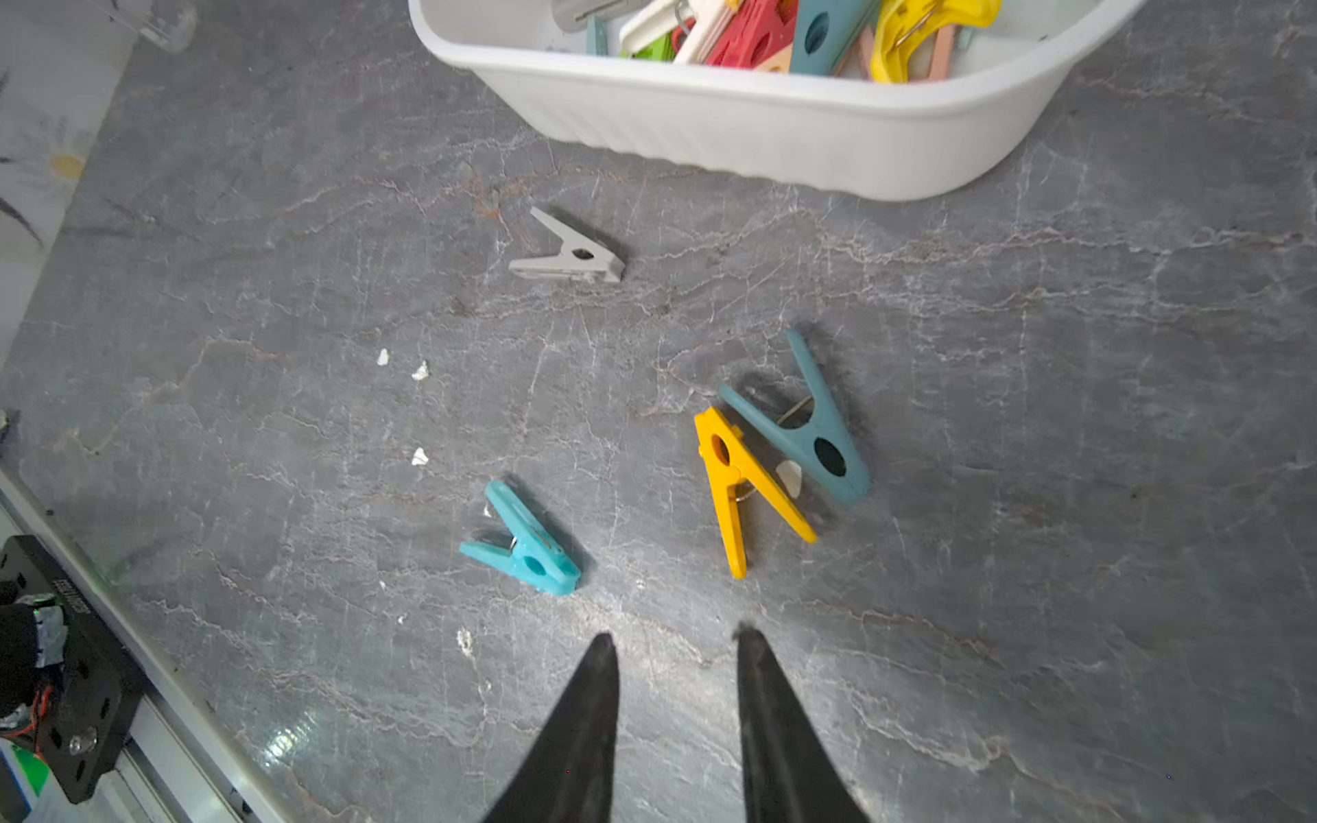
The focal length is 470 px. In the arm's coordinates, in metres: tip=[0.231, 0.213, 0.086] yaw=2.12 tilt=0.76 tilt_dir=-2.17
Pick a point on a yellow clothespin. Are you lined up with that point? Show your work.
Yellow clothespin: at (734, 467)
Where the gripper would land, going straight down: (749, 599)
Error right in the picture ≈ -0.001 m
Error up in the picture ≈ 0.043 m
Picture right, in the arm's axes = (cos(yaw), sin(yaw)) = (cos(2.12), sin(2.12)) = (-0.522, 0.853)
Picture up, in the arm's axes = (-sin(yaw), cos(yaw)) = (-0.853, -0.522)
Move = error right · picture right + error up · picture up = -0.001 · (-0.522, 0.853) + 0.043 · (-0.853, -0.522) = (-0.036, -0.023) m
New position = tip + move = (0.231, 0.213) + (-0.036, -0.023) = (0.195, 0.190) m
Distance to move = √((-0.036)² + (-0.023)²) = 0.043 m
Lined up (within 0.02 m)? 0.043 ≥ 0.02, so no
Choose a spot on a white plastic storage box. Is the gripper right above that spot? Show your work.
White plastic storage box: at (866, 138)
Where the gripper would land, going straight down: (749, 599)
Error right in the picture ≈ 0.047 m
Error up in the picture ≈ 0.123 m
Picture right, in the arm's axes = (cos(yaw), sin(yaw)) = (cos(2.12), sin(2.12)) = (-0.522, 0.853)
Picture up, in the arm's axes = (-sin(yaw), cos(yaw)) = (-0.853, -0.522)
Move = error right · picture right + error up · picture up = 0.047 · (-0.522, 0.853) + 0.123 · (-0.853, -0.522) = (-0.129, -0.024) m
New position = tip + move = (0.231, 0.213) + (-0.129, -0.024) = (0.102, 0.189) m
Distance to move = √((-0.129)² + (-0.024)²) = 0.131 m
Lined up (within 0.02 m)? 0.131 ≥ 0.02, so no
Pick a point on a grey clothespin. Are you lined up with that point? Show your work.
Grey clothespin: at (583, 261)
Where the gripper would land, going straight down: (749, 599)
Error right in the picture ≈ -0.065 m
Error up in the picture ≈ 0.125 m
Picture right, in the arm's axes = (cos(yaw), sin(yaw)) = (cos(2.12), sin(2.12)) = (-0.522, 0.853)
Picture up, in the arm's axes = (-sin(yaw), cos(yaw)) = (-0.853, -0.522)
Move = error right · picture right + error up · picture up = -0.065 · (-0.522, 0.853) + 0.125 · (-0.853, -0.522) = (-0.073, -0.121) m
New position = tip + move = (0.231, 0.213) + (-0.073, -0.121) = (0.158, 0.092) m
Distance to move = √((-0.073)² + (-0.121)²) = 0.141 m
Lined up (within 0.02 m)? 0.141 ≥ 0.02, so no
